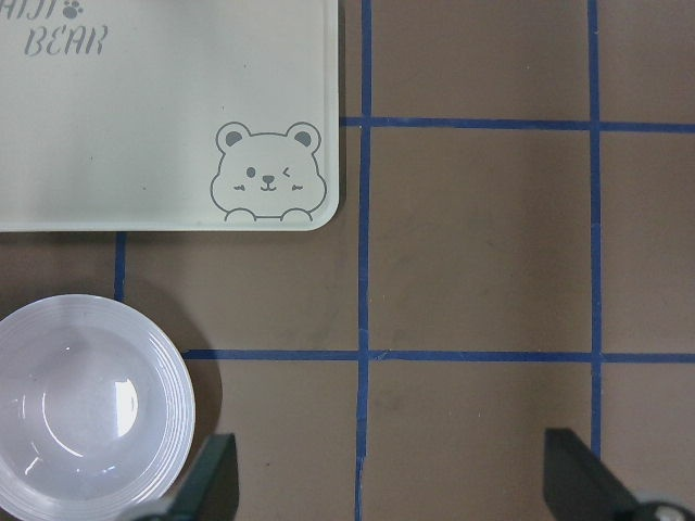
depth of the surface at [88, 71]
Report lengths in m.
about 0.512 meters

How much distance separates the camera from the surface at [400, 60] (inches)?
about 20.5 inches

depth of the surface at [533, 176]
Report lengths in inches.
about 20.5 inches

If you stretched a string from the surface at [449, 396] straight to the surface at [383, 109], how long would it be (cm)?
about 30.2 centimeters

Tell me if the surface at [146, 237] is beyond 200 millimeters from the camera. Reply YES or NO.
YES

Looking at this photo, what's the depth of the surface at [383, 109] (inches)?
about 20.5 inches

